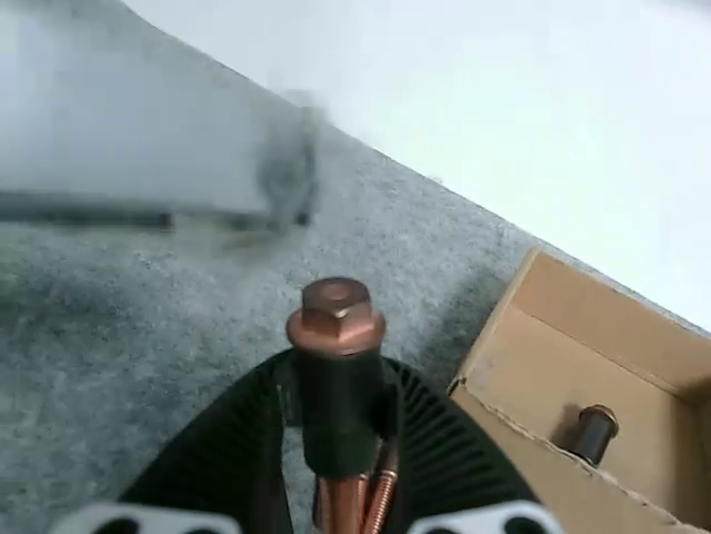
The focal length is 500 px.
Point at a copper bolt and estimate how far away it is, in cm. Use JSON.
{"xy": [337, 323], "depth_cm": 10.1}
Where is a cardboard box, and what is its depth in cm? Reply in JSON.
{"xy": [567, 344], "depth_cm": 34.9}
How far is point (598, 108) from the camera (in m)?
0.399
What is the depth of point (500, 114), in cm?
43.9
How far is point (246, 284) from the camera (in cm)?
30.4
